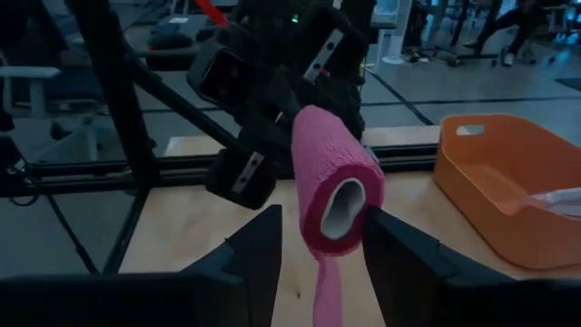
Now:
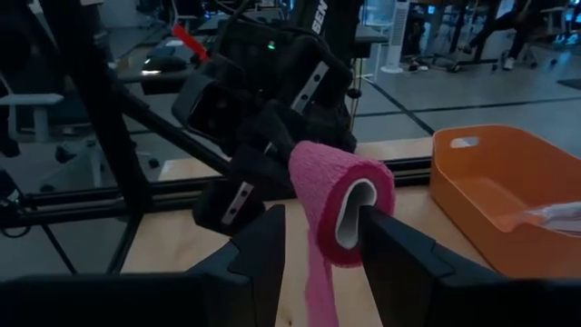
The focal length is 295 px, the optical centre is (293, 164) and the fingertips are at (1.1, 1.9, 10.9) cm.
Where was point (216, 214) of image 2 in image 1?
[226, 183]
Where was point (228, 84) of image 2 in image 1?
[239, 51]
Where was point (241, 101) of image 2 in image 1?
[252, 69]
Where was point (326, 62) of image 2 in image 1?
[341, 29]
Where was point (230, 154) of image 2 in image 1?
[240, 123]
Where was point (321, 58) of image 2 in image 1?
[336, 26]
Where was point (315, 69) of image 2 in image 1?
[329, 37]
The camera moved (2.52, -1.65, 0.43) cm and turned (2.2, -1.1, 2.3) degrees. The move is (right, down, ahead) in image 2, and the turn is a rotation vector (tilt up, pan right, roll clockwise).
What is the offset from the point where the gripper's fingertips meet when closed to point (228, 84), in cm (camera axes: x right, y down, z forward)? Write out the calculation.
In image 1: (239, 51)
Lens distortion: small
With the camera's turn undone = (239, 51) rotated by (-2.2, 1.1, -2.3) degrees = (241, 66)
Disparity in y = 66 - 84 = -18 px
Pixels from centre = 66 - 164 = -98 px
Depth = (focal length · move down - pixels from centre · move ahead) / disparity = (295 · (-1.65) - (-98) · 0.43) / (-18) = (-486.75 - (-42.14)) / (-18) = -444.61 / (-18) = 24.7 cm
Right of the camera = (x - centre x) · depth / focal length = (228 - 293) · 24.7 / 295 = -5.4 cm
Down from the camera = (y - centre y) · depth / focal length = (84 - 164) · 24.7 / 295 = -6.7 cm
From the fingertips = (right, down, depth) - fingertips = (-5.4, -6.7, 24.7) - (1.1, 1.9, 10.9) = (-6.5, -8.6, 13.8) cm
Would closing now pinch that exact spot? no
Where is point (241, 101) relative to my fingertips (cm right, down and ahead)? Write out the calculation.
In image 1: (252, 69)
Lens distortion: small
With the camera's turn undone = (252, 69) rotated by (-2.2, 1.1, -2.3) degrees = (255, 83)
Disparity in y = 83 - 101 = -18 px
Pixels from centre = 83 - 164 = -81 px
Depth = (focal length · move down - pixels from centre · move ahead) / disparity = (295 · (-1.65) - (-81) · 0.43) / (-18) = (-486.75 - (-34.83)) / (-18) = -451.92 / (-18) = 25.1 cm
Right of the camera = (x - centre x) · depth / focal length = (241 - 293) · 25.1 / 295 = -4.4 cm
Down from the camera = (y - centre y) · depth / focal length = (101 - 164) · 25.1 / 295 = -5.4 cm
From the fingertips = (right, down, depth) - fingertips = (-4.4, -5.4, 25.1) - (1.1, 1.9, 10.9) = (-5.5, -7.3, 14.2) cm
Would closing now pinch that exact spot? no
